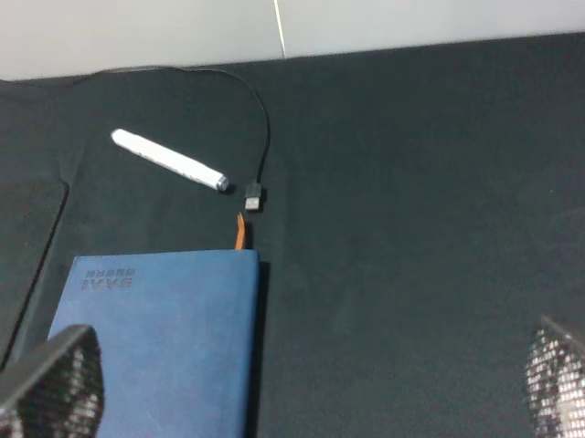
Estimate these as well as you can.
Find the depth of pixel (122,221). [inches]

Depth: 20 in.

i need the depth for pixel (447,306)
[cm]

Its depth is about 42 cm.

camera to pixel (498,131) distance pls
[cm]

The depth is 53 cm.

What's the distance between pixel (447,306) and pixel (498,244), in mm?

Approximately 72 mm.

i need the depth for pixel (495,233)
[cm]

46 cm or so.

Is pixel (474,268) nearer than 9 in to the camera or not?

No

